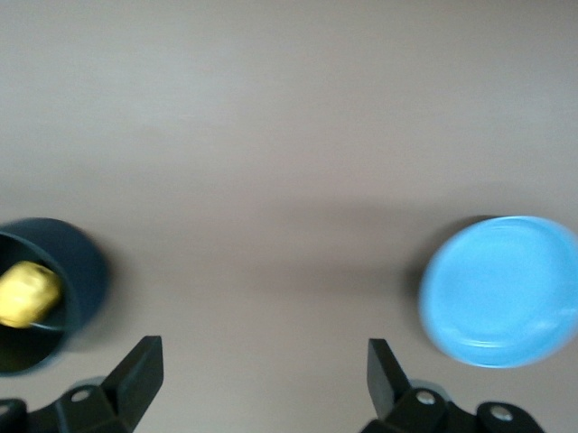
> At which pixel can you see the pot, and how far away, in centimeters? Answer in JSON.
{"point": [83, 271], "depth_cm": 39.5}
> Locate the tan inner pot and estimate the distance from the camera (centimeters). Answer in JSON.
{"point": null, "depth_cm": null}
